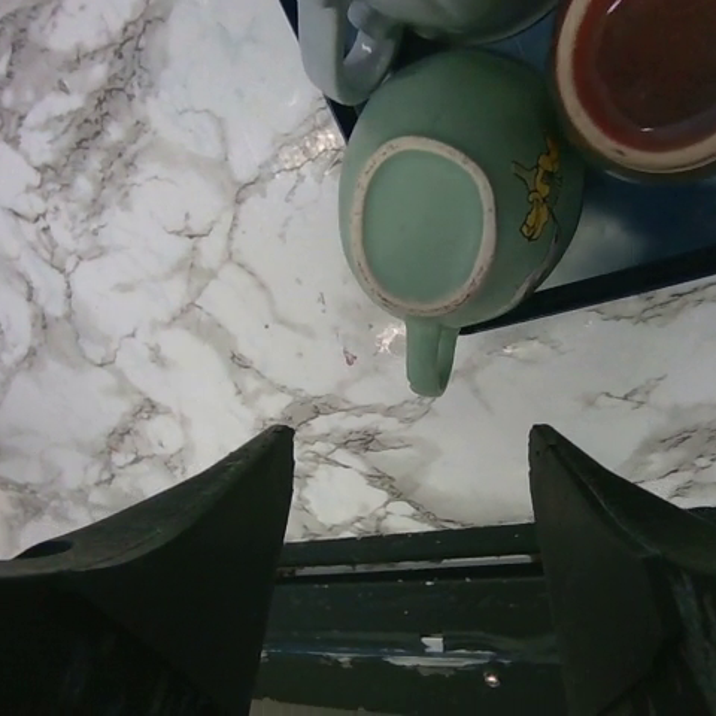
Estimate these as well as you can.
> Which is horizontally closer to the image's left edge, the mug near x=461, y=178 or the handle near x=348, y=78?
The handle
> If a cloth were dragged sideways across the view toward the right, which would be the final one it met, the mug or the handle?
The mug
